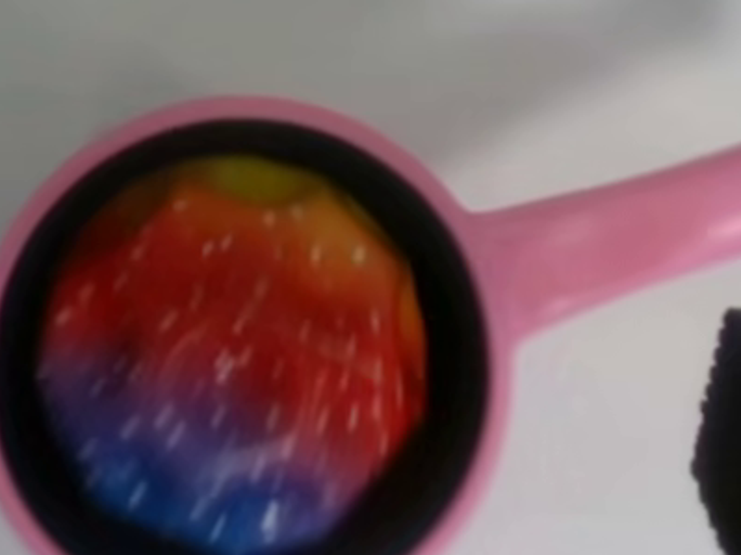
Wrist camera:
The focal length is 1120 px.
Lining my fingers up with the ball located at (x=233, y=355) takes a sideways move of 0.004 meters left.
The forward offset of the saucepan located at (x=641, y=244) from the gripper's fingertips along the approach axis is 0.051 meters.
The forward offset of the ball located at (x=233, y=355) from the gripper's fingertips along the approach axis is 0.040 meters.
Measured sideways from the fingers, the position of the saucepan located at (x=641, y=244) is 0.058 meters right.
